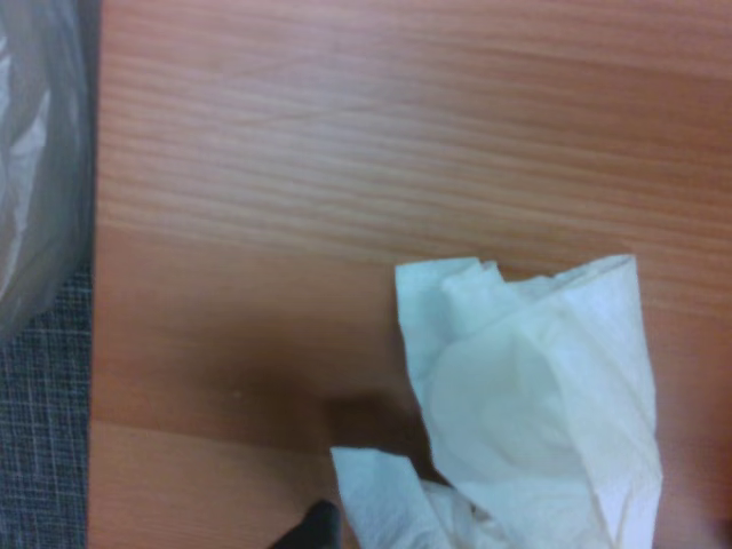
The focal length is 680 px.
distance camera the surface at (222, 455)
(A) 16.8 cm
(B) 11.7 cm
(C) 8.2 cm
(A)
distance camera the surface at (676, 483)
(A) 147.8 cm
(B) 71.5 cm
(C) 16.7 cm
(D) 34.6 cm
(C)
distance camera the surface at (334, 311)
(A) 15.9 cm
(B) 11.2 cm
(A)
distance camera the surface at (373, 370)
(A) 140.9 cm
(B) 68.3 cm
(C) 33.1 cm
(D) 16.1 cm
(D)
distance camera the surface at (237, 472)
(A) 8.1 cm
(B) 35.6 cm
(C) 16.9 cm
(C)
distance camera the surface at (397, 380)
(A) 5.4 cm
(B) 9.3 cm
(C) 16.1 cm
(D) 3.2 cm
(C)
